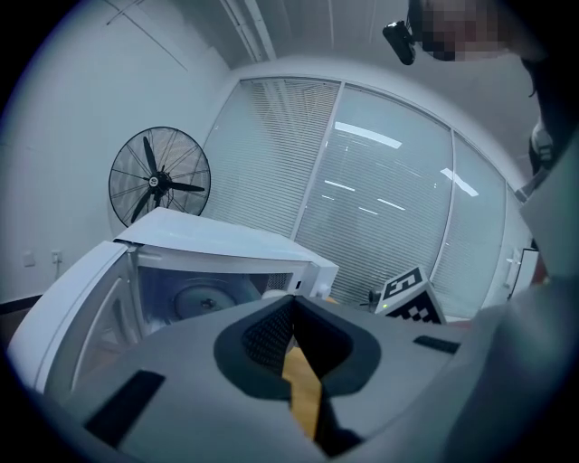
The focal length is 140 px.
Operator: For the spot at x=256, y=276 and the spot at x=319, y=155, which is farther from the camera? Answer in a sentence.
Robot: The spot at x=319, y=155 is the more distant one.
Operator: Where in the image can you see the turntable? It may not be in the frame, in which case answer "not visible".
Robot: x=202, y=298
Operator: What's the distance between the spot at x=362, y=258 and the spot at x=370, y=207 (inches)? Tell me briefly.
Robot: About 13.2 inches, straight-line.
